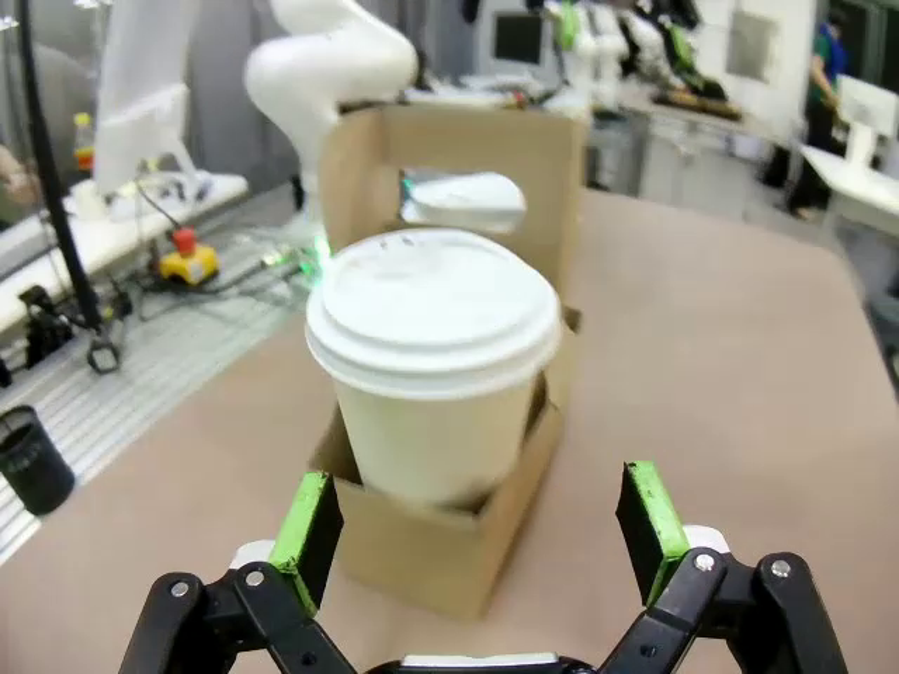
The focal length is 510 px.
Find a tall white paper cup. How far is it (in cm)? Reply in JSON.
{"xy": [436, 329], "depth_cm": 15.0}
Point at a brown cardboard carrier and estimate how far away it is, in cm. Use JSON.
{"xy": [436, 558], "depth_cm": 21.4}
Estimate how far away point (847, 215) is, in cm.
112.3
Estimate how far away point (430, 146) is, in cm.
20.3
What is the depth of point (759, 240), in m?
0.654
